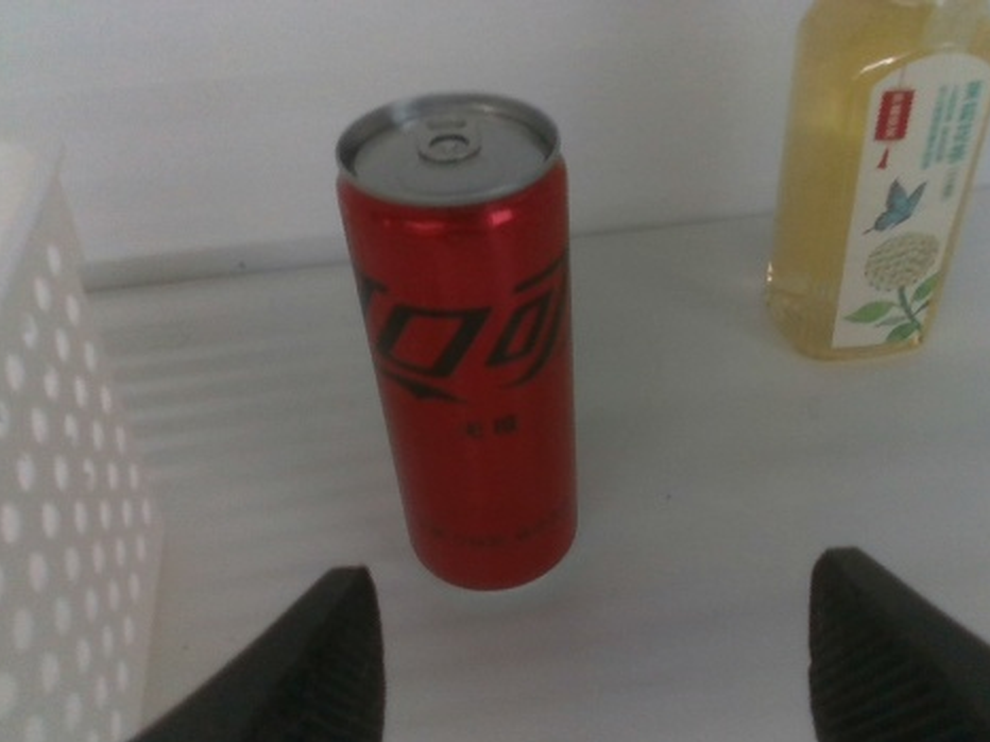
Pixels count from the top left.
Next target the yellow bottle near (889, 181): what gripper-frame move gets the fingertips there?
105 mm right; 18 mm up; 231 mm forward

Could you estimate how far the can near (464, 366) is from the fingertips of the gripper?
123 mm

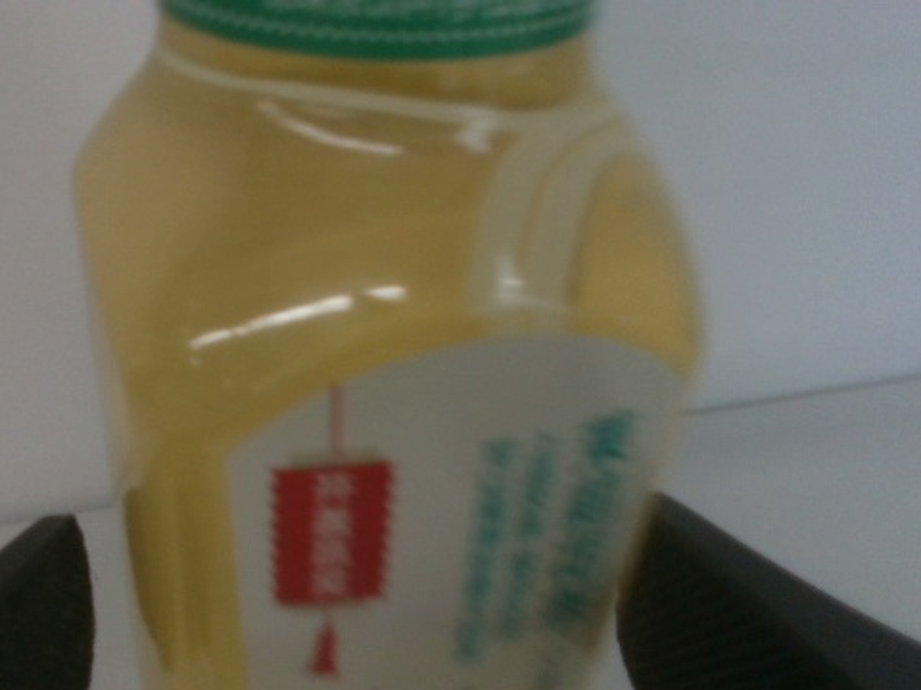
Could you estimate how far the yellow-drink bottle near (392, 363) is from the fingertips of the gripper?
124 mm

